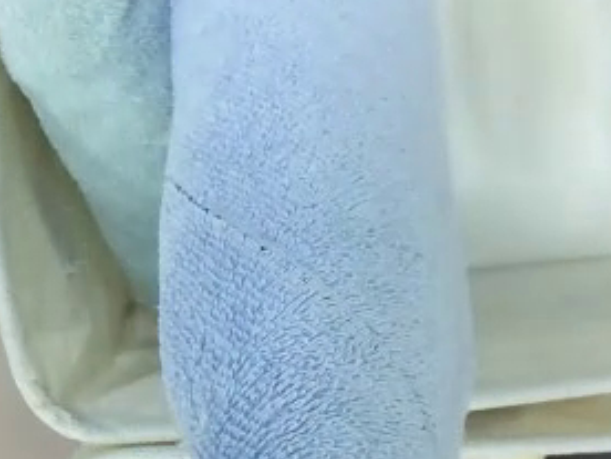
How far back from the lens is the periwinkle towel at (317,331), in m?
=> 0.117 m.
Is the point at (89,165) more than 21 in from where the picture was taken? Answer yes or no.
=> No.
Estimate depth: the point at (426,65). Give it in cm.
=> 15.6 cm.
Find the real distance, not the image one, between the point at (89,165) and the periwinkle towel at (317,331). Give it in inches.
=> 7.3 in.
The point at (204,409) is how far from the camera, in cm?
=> 11.6 cm.
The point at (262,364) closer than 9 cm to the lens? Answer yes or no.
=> No.
